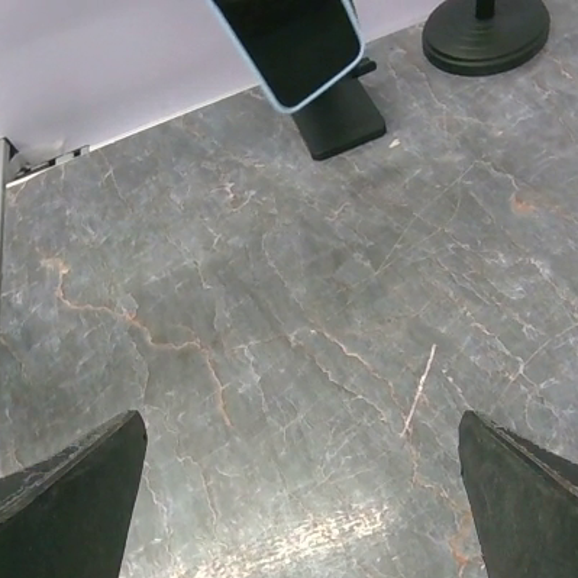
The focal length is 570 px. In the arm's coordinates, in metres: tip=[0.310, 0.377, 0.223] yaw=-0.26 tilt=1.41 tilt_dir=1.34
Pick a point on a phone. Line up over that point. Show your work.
Phone: at (300, 44)
Where the gripper would land: (374, 569)
Gap right in the image ≈ -0.015 m
Gap up in the image ≈ 0.302 m
Image right, in the arm's axes = (cos(yaw), sin(yaw)) = (cos(-0.26), sin(-0.26)) = (0.966, -0.257)
Image up, in the arm's axes = (-sin(yaw), cos(yaw)) = (0.257, 0.966)
Move = gap right × image right + gap up × image up = -0.015 × (0.966, -0.257) + 0.302 × (0.257, 0.966) = (0.063, 0.296) m
Goal = tip + move = (0.310, 0.377) + (0.063, 0.296) = (0.373, 0.673) m
Distance to move = √(0.063² + 0.296²) = 0.303 m
Lined up already (within 0.02 m)? 0.303 ≥ 0.02, so no
